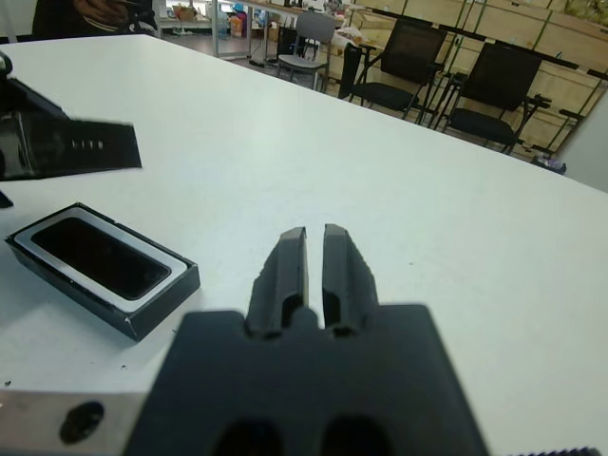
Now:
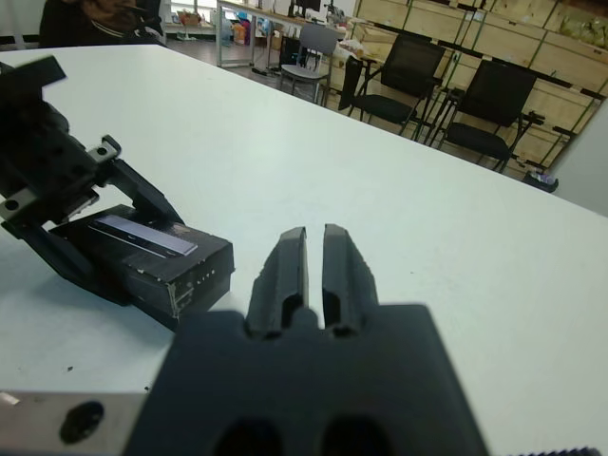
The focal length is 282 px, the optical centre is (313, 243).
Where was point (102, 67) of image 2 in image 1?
[92, 62]
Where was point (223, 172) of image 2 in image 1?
[220, 165]
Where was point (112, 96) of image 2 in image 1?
[103, 90]
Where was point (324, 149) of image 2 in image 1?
[326, 138]
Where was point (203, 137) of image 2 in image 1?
[198, 129]
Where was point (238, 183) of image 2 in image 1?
[236, 176]
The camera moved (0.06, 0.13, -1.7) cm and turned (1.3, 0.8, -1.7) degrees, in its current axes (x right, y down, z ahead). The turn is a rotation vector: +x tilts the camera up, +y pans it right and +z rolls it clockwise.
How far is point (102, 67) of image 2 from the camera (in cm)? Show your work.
Same point in image 1: (92, 62)
Lens distortion: small
Corrected for the turn = (92, 62) rotated by (-1.3, -0.8, 1.7) degrees = (94, 63)
Parallax in x = 94 - 102 = -8 px, too small to triangulate
Depth by eye: about 47.0 cm
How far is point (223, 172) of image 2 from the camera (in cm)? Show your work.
Same point in image 1: (220, 165)
Lens distortion: small
Corrected for the turn = (220, 165) rotated by (-1.3, -0.8, 1.7) degrees = (218, 169)
Parallax in x = 218 - 223 = -5 px, too small to triangulate
Depth by eye: about 28.7 cm
